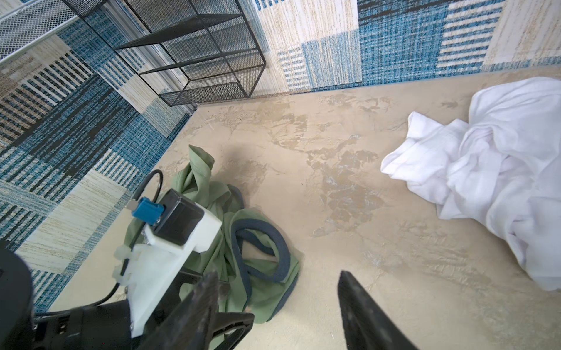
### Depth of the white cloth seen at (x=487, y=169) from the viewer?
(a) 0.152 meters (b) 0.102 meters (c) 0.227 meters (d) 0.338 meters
c

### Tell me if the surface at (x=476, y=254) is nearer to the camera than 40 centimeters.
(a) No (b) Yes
b

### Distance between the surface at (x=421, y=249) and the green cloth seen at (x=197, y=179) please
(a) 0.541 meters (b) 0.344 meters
b

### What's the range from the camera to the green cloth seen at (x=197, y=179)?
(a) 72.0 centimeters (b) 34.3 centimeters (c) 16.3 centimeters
b

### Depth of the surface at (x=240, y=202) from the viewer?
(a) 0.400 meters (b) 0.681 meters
a

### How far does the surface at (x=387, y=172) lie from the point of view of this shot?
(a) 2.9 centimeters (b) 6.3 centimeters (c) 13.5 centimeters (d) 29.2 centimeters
d

